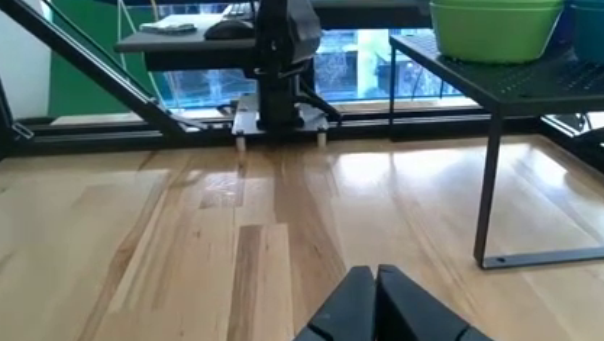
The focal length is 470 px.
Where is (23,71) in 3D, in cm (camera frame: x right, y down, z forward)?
(-144.1, -50.6, 256.7)

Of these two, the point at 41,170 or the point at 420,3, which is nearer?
the point at 41,170

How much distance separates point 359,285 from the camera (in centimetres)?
8.9

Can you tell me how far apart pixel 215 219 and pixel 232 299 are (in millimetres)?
130

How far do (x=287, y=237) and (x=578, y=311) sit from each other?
240 millimetres

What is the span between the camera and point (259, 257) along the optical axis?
1.297 ft

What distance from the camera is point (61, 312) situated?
1.123ft

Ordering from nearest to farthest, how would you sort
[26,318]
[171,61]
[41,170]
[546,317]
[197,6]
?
[546,317]
[26,318]
[41,170]
[171,61]
[197,6]

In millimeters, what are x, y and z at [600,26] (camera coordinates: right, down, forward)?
(251, -121, 386)

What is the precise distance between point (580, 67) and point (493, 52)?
2.96 inches

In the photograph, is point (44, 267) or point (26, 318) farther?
point (44, 267)

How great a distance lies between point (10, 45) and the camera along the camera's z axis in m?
2.482

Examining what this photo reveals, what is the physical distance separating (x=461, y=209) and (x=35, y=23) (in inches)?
21.24

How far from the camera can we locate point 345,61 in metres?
3.206

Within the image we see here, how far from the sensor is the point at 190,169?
58.2cm

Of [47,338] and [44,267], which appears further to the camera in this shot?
[44,267]

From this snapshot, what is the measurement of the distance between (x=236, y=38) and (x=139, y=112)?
0.481 metres

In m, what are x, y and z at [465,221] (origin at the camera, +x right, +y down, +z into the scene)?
(0.156, 0.048, 0.436)

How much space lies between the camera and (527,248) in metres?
0.388

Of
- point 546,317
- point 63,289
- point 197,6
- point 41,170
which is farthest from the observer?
point 197,6

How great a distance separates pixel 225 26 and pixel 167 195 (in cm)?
65.6

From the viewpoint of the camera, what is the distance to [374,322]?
0.076 metres

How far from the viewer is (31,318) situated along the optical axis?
0.337 metres
